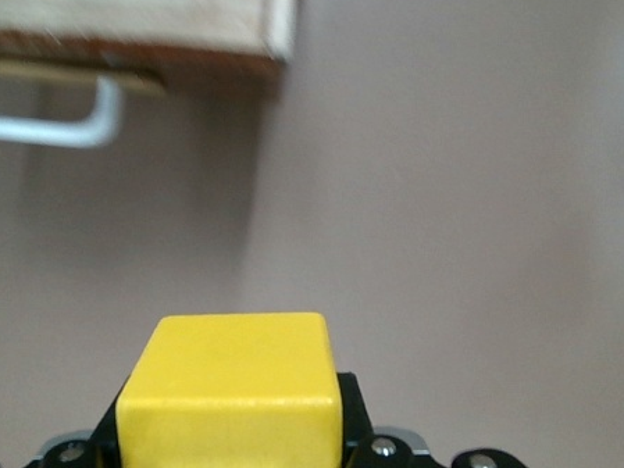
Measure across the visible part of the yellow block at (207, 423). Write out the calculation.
True span ≈ 5.0 cm
Edges: (117, 423), (341, 423)
Span in pixels = 341 - 117 = 224 px
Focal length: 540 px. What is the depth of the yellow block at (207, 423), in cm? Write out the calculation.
Distance = focal length × true span / span in pixels = 540 × 5.0 / 224 = 12.1 cm
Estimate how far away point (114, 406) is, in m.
0.135
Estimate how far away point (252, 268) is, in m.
0.398
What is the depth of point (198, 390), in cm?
12.3
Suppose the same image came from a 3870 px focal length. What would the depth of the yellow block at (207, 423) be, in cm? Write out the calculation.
Distance = focal length × true span / span in pixels = 3870 × 5.0 / 224 = 86.4 cm
